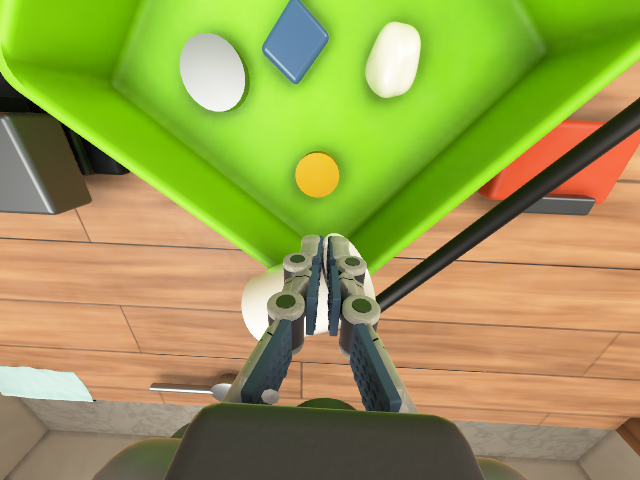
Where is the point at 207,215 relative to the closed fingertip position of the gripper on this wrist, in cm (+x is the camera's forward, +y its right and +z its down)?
(8.4, -11.0, -3.8)

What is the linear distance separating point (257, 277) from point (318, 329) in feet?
0.241

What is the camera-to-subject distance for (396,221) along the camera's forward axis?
255mm

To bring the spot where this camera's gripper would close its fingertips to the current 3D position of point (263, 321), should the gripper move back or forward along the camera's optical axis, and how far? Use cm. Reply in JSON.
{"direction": "forward", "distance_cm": 4.8}

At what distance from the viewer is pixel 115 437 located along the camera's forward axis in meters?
2.264

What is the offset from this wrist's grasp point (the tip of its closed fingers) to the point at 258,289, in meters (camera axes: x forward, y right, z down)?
(0.056, -0.054, 0.027)

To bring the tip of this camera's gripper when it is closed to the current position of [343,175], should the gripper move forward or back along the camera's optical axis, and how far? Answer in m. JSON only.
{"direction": "forward", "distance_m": 0.156}

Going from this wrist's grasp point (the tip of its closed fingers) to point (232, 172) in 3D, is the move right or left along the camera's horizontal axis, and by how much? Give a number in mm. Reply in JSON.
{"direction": "left", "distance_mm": 114}

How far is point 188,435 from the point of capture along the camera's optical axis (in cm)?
2.5

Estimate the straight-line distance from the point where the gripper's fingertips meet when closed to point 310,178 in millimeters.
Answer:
165

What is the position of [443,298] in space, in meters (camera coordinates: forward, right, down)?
(0.395, 0.209, 0.099)

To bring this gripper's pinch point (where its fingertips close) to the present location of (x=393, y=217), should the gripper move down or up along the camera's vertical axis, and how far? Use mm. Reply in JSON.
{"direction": "up", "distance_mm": 40}

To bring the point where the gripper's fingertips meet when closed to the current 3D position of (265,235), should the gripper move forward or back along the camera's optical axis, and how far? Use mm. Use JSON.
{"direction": "forward", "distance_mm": 128}

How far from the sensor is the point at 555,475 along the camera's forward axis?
2.139 m

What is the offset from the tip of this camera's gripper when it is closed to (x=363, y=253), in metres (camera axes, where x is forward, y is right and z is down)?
(0.128, 0.047, 0.001)

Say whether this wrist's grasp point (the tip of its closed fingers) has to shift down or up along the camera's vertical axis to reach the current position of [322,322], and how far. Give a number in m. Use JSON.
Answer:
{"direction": "down", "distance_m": 0.044}

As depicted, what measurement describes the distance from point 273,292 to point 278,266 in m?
0.027

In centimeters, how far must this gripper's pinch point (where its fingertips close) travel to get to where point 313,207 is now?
18.6

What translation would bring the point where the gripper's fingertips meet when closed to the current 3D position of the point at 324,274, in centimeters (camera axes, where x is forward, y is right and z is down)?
(1.4, 0.0, 0.8)

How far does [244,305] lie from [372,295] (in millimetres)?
111
